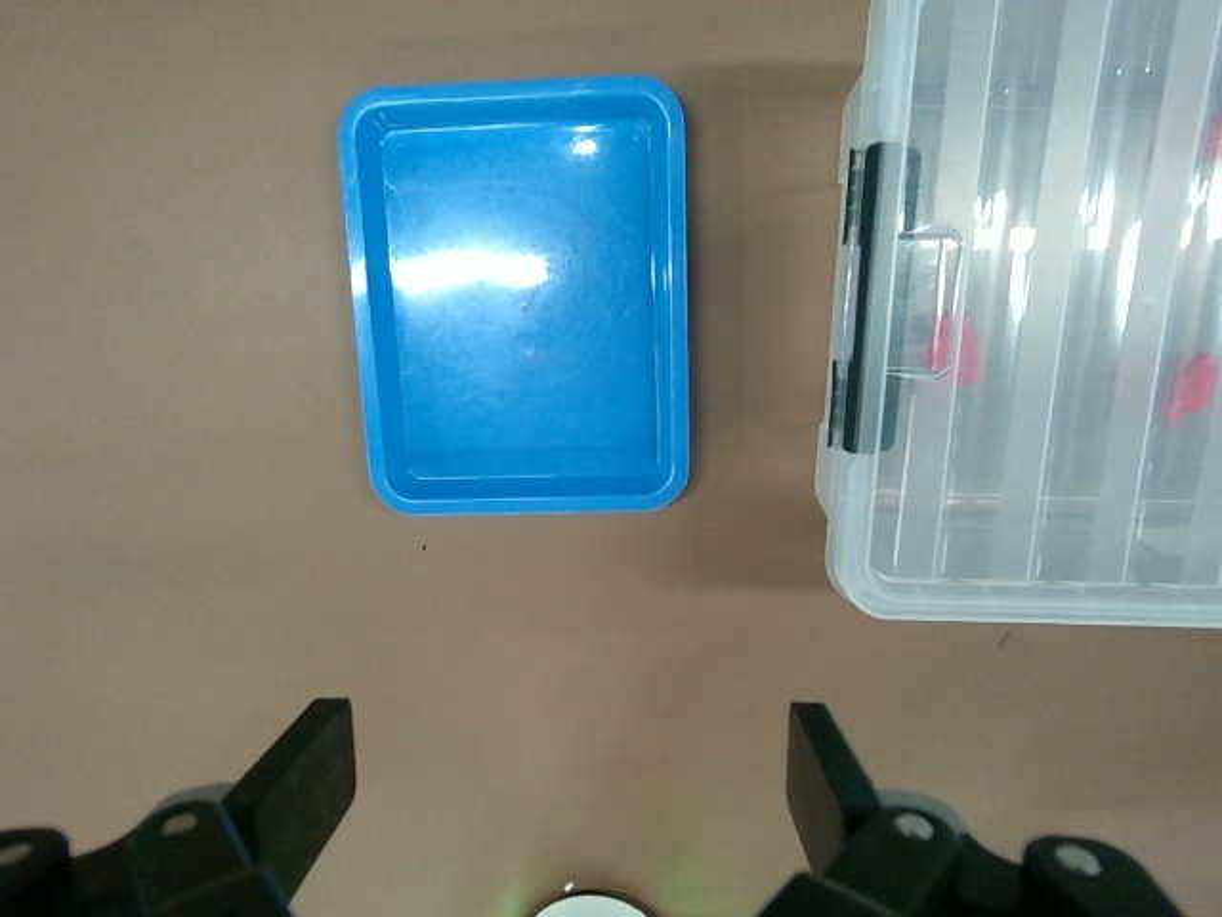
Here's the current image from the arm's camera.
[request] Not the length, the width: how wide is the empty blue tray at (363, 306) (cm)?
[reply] I'd say 26.6 centimetres.
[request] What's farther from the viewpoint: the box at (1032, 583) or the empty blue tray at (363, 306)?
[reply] The empty blue tray is the farther one.
